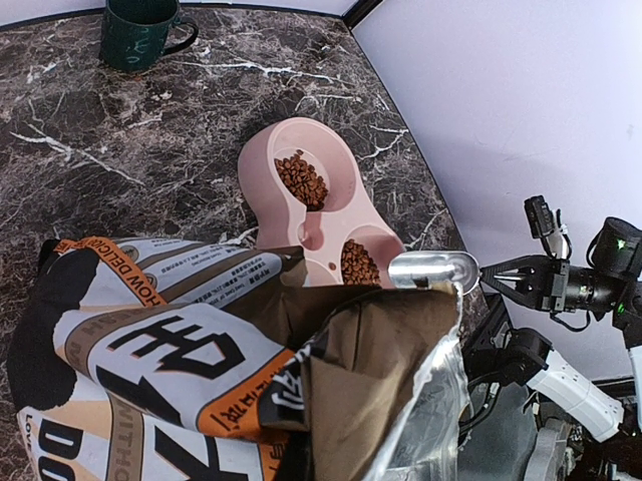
- spatial distance the surface at (280,13) to the surface at (591,321): 89 cm
- farther from viewpoint the surface at (600,332) vs the surface at (56,81): The surface at (600,332)
- viewer distance to the surface at (591,321): 56 cm
- depth to the surface at (514,157): 58 cm
- camera range to the surface at (340,24): 64 cm
- the surface at (340,24) → the surface at (290,171) length: 44 cm
